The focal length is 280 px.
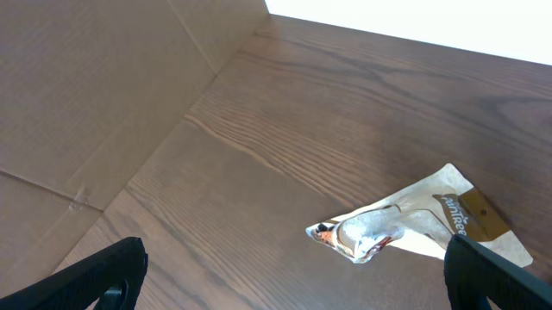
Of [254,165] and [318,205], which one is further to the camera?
[254,165]

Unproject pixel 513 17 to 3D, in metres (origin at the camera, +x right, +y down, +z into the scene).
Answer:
(0.344, -0.202, 0.406)

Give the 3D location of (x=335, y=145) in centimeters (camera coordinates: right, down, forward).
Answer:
(9.7, -1.7, 47.2)

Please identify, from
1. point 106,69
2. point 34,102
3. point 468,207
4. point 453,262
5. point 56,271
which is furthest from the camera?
point 56,271

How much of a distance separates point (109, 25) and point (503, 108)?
0.62 m

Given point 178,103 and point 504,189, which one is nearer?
point 504,189

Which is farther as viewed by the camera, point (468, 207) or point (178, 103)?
point (178, 103)

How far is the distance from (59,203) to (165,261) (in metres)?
0.21

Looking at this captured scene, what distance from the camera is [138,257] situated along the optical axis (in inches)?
3.83

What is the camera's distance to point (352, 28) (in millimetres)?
590

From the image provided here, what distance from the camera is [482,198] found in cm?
34.7

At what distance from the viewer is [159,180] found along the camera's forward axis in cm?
55.2

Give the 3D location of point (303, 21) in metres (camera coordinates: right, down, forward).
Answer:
(0.058, -0.314, 0.651)

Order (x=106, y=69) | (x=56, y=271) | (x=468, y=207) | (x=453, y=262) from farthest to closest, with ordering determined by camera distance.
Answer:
(x=56, y=271) → (x=106, y=69) → (x=468, y=207) → (x=453, y=262)

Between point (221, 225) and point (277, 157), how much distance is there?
0.491 ft

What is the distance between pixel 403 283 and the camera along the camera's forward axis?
1.148ft

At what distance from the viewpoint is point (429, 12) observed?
471 millimetres

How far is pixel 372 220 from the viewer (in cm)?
35.4

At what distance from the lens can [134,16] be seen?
0.47 m

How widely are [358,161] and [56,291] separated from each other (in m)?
0.42

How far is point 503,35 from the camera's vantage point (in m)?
0.43

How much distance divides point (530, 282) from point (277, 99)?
0.52m

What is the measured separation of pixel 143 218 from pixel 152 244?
2.31 inches
